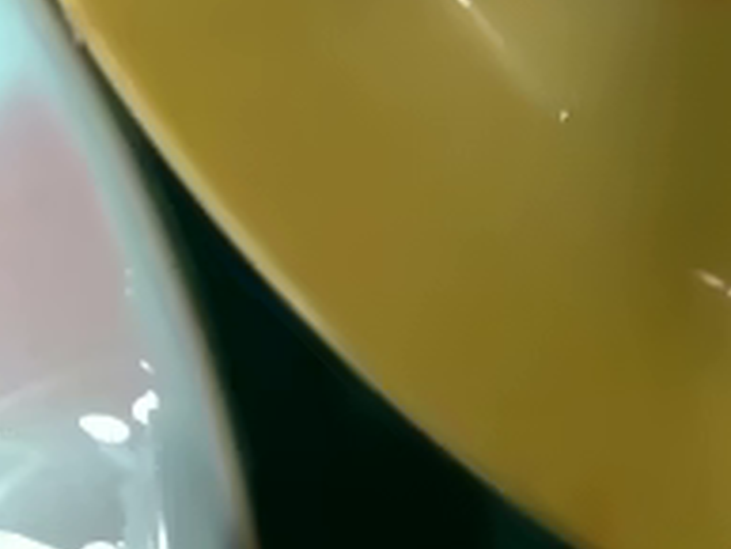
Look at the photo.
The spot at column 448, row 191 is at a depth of nine centimetres.
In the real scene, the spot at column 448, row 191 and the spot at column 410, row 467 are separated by two centimetres, point to point.
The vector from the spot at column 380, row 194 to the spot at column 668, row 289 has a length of two centimetres.
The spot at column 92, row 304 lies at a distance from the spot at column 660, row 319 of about four centimetres.
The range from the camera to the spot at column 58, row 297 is ten centimetres.
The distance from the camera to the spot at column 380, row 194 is nine centimetres.
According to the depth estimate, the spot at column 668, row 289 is nine centimetres from the camera.
